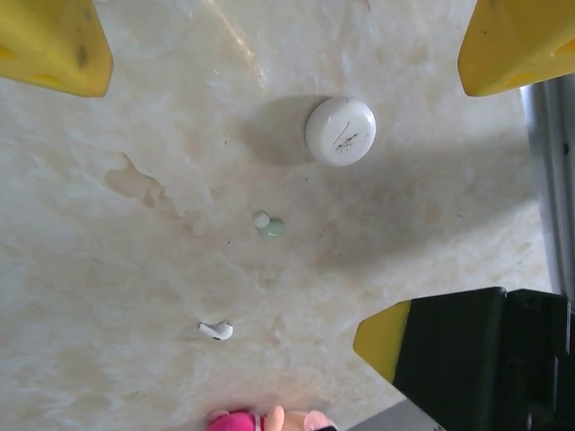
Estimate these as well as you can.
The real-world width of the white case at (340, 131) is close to 0.049 m.
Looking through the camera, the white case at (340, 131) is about 0.237 m away.
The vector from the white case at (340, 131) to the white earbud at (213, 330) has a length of 0.227 m.
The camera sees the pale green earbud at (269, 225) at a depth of 0.286 m.
